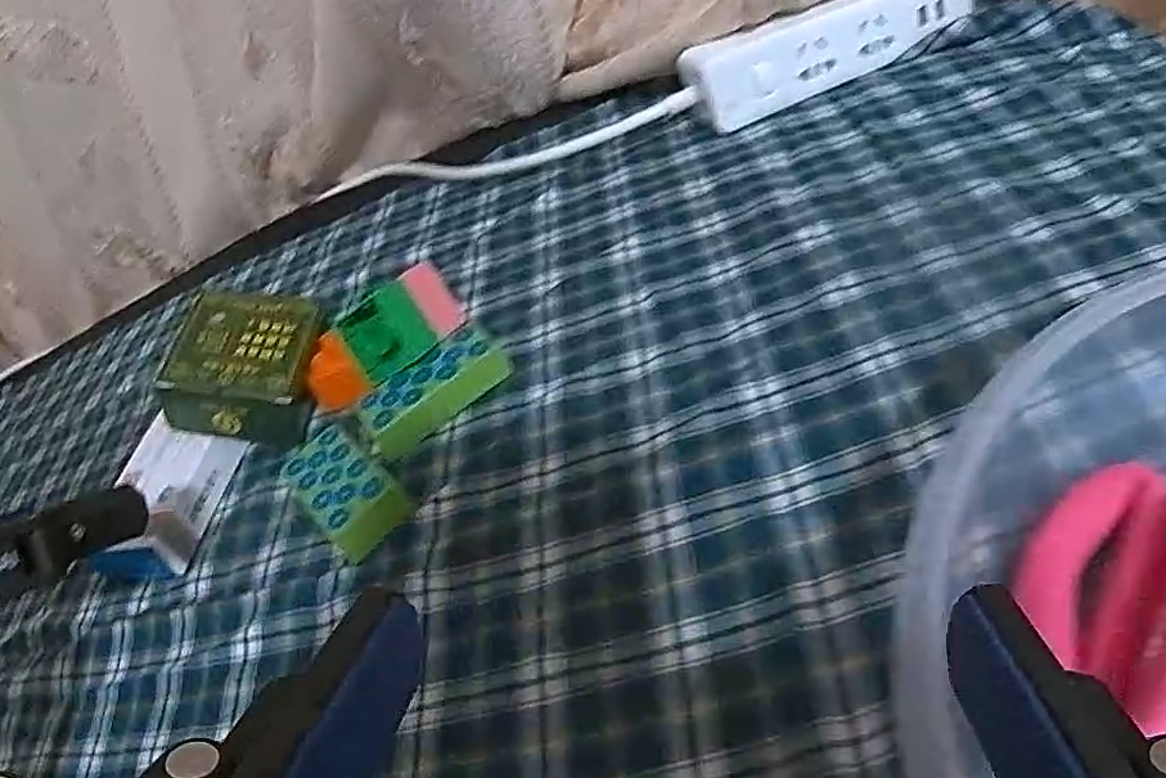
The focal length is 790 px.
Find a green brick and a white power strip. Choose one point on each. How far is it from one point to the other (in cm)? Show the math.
Green brick: at (466, 365), depth ~ 29.2 cm
White power strip: at (765, 70), depth ~ 39.8 cm
Gap across the image ~ 20.2 cm
Depth gap = 39.8 - 29.2 = 10.6 cm
Total distance = sqrt(gap across the image**2 + depth gap**2) = sqrt(20.2**2 + 10.6**2) = 22.8 cm
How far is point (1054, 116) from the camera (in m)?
0.334
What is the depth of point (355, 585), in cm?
24.0
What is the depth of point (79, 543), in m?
0.188
